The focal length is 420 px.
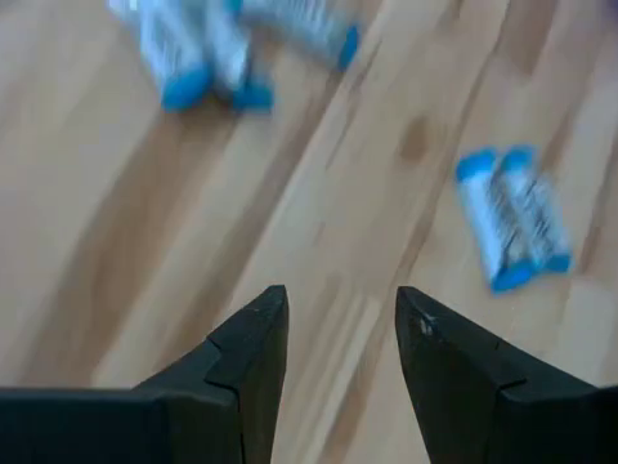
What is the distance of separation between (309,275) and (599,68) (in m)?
0.313

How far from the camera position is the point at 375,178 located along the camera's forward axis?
27.9 cm

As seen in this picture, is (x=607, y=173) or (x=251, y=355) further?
(x=607, y=173)

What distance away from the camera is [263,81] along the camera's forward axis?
10.33 inches

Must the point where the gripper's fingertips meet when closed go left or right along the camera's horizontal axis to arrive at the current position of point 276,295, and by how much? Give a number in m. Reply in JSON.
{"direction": "left", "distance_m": 0.018}

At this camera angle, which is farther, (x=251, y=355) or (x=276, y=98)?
(x=276, y=98)

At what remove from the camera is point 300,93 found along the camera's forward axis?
27.4cm

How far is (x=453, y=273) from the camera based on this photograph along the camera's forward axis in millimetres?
284

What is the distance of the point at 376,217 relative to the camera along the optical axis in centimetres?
27.5

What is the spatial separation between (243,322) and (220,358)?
0.047 ft

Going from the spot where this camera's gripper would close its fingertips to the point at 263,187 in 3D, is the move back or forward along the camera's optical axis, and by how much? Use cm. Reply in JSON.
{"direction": "forward", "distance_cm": 14.8}

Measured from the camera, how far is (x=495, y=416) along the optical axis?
60mm

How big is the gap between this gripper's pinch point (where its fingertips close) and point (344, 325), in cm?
15.4

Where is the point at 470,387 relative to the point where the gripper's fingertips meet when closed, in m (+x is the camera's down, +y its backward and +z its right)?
(0.005, 0.042, 0.016)

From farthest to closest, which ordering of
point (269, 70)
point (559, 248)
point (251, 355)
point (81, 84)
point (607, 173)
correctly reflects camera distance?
1. point (607, 173)
2. point (559, 248)
3. point (269, 70)
4. point (81, 84)
5. point (251, 355)

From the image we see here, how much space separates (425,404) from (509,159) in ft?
0.872

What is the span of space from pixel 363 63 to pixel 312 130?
65 mm

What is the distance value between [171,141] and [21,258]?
102mm

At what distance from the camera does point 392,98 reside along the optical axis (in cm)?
29.3

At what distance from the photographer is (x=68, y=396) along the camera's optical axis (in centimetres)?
3.6

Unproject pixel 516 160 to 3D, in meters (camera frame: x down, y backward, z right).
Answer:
(-0.053, -0.306, 0.153)

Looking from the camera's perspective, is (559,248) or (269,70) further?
(559,248)

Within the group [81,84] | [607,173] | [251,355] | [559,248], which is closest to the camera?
[251,355]

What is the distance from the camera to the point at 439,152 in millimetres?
296

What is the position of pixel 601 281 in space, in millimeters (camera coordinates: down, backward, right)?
(38, -319, 226)

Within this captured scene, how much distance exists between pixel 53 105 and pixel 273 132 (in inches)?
4.94

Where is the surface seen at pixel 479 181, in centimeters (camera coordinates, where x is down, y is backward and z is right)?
(-3.5, -29.0, 11.9)
